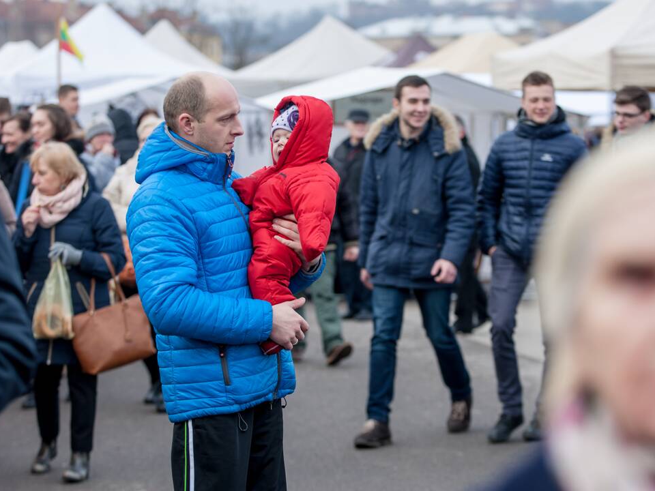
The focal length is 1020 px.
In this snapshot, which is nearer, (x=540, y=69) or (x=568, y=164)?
(x=568, y=164)

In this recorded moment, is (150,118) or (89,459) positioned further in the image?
(150,118)

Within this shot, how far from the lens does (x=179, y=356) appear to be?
3.31m

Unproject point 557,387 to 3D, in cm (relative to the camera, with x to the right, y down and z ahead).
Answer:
(26, 16, 113)

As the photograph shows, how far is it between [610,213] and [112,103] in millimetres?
13499

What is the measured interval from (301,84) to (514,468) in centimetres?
2072

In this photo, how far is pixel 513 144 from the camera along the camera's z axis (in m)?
6.12

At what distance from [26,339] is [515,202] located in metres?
4.47

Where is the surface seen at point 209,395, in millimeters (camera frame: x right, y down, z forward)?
(-380, 483, 3262)

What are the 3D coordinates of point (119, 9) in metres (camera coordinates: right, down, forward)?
(-14.96, -16.98, 73.06)

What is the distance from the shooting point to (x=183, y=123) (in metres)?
3.29

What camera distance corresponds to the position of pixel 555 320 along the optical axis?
1113mm

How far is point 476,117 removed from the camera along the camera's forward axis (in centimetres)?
1344

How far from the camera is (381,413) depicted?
606 centimetres

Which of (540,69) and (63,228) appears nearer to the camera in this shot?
(63,228)

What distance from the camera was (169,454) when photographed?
6000 mm

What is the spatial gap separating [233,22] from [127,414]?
213ft

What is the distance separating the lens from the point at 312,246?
11.1 feet

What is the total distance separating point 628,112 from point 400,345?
331 cm

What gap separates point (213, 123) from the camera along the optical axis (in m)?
3.29

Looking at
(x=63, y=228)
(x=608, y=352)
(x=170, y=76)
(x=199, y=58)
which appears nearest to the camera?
(x=608, y=352)

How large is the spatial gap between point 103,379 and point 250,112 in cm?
636

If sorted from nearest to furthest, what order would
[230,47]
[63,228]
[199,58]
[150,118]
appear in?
1. [63,228]
2. [150,118]
3. [199,58]
4. [230,47]
